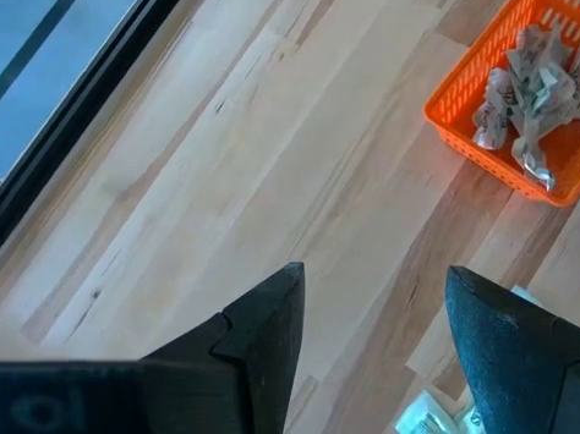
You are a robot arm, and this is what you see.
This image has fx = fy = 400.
Depth aside, aligning with the bin at [563, 92] needs a move of 5.9 inches right and 1.7 inches up.
The forward distance from the fingertips along the tool axis to the bin at [563, 92] is 8.2 inches.
